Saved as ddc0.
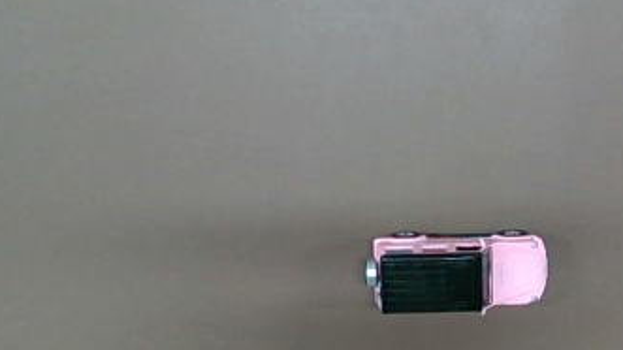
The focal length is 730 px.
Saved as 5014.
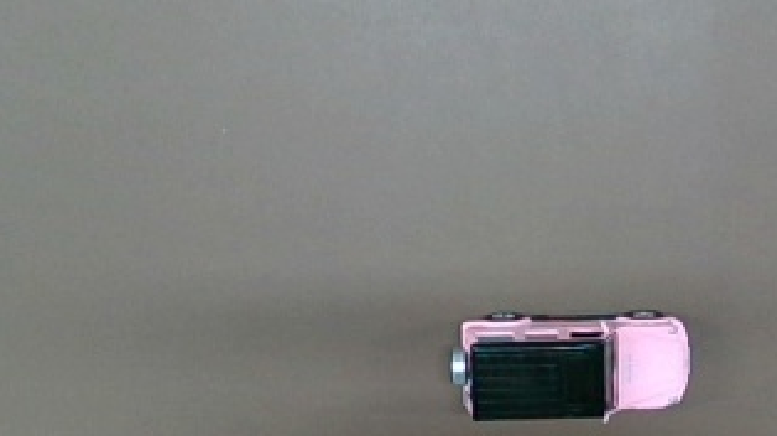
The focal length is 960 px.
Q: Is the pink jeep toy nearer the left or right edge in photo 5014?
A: right
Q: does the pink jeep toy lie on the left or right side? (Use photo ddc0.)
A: right
